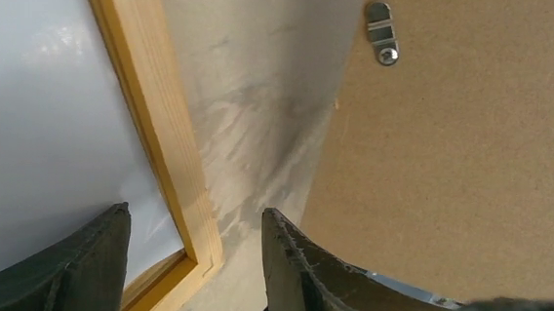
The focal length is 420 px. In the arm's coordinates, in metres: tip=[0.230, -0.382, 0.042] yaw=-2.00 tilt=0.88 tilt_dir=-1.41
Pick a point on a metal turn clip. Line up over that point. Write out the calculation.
Metal turn clip: pixel (381, 32)
Spot straight below the gripper: (150, 189)
Offset right in the image ≈ 0.151 m
Offset up in the image ≈ 0.048 m
Image right, in the arm's axes = (cos(yaw), sin(yaw)) = (cos(-2.00), sin(-2.00)) = (-0.416, -0.909)
Image up, in the arm's axes = (-sin(yaw), cos(yaw)) = (0.909, -0.416)
Move = offset right × image right + offset up × image up = 0.151 × (-0.416, -0.909) + 0.048 × (0.909, -0.416) = (-0.019, -0.157) m
New position = tip + move = (0.230, -0.382) + (-0.019, -0.157) = (0.211, -0.539) m
Length of the move = √((-0.019)² + (-0.157)²) = 0.158 m
Already lined up (within 0.02 m)? 0.158 ≥ 0.02, so no
